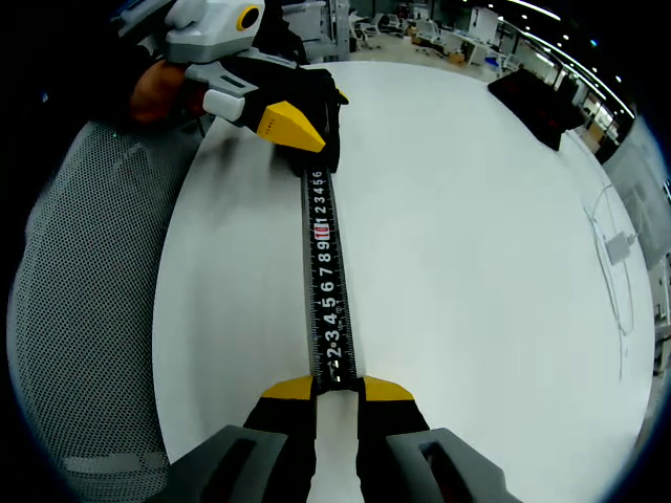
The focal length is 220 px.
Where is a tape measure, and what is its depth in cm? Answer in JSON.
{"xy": [331, 345], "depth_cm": 11.5}
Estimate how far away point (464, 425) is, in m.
0.108
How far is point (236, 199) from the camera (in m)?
0.183
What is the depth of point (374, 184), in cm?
18.0
